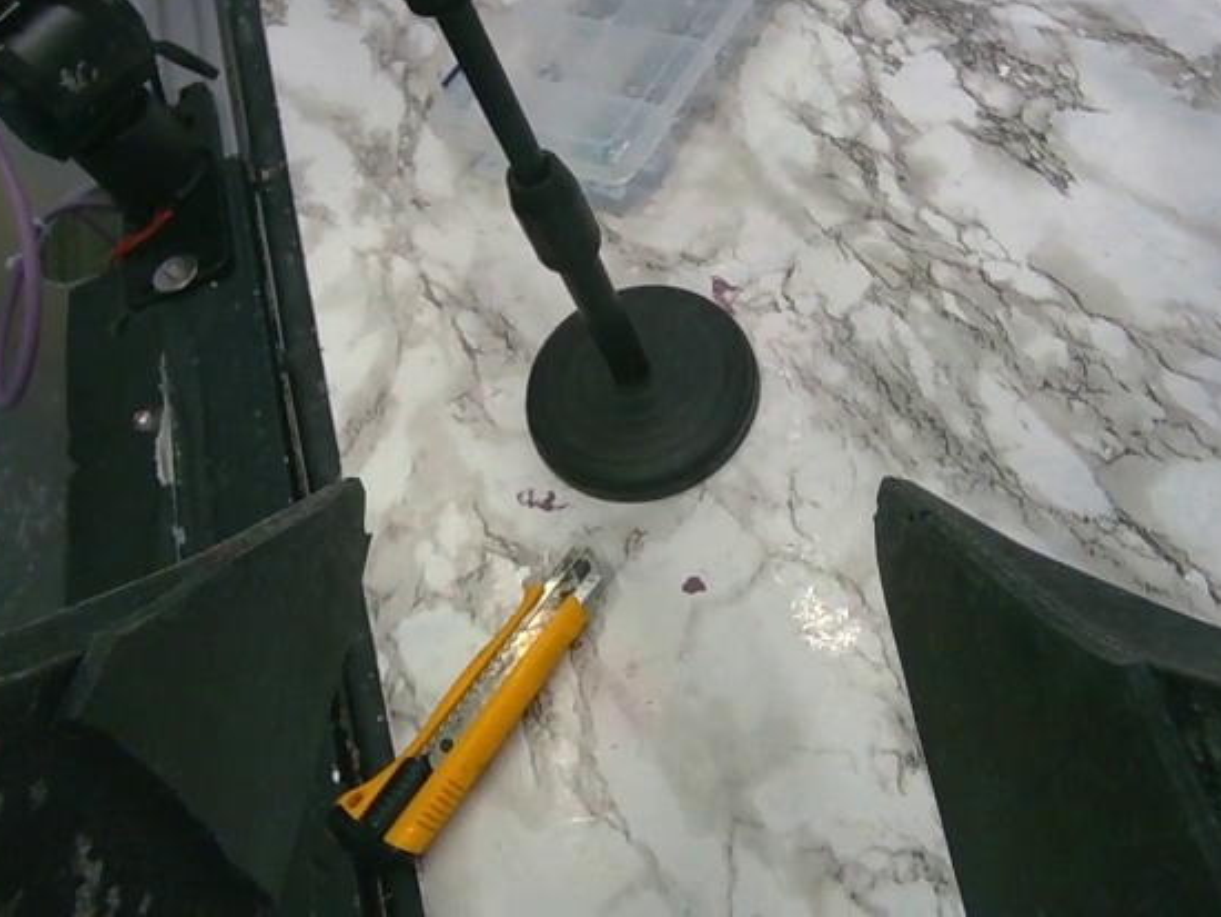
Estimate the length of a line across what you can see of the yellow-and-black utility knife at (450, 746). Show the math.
Actual span ≈ 13.7 cm
Edge pixels: (358, 851), (603, 575)
Span in the image = √((603 − 358)² + (851 − 575)²) = 369 px
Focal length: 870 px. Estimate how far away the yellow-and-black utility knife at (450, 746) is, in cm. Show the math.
Depth = focal length × actual span ÷ span in the image = 870 × 13.7 ÷ 369 = 32.3 cm
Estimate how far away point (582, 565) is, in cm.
36.5
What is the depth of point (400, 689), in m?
0.367
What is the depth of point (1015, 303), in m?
0.390
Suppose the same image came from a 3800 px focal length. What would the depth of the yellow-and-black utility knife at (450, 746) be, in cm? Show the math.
Depth = focal length × actual span ÷ span in the image = 3800 × 13.7 ÷ 369 = 141.1 cm
